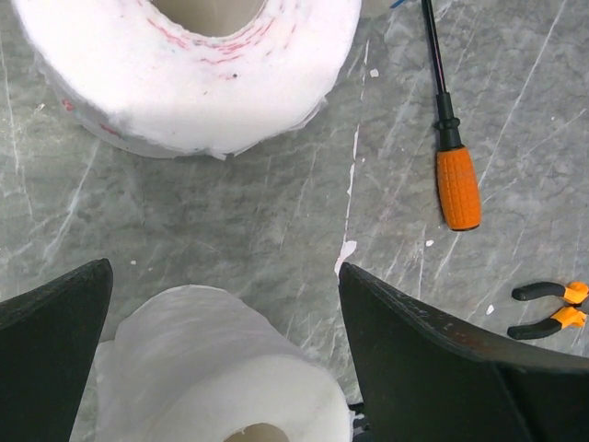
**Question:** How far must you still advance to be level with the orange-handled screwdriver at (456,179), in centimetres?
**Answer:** Something like 13.4 centimetres.

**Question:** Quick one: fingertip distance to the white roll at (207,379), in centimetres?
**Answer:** Around 4.4 centimetres to the white roll at (207,379).

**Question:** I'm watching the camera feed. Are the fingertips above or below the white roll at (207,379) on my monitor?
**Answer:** The fingertips appear above the white roll at (207,379) in the image.

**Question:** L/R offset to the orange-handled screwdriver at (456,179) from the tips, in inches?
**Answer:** Around 6.6 inches to the right.

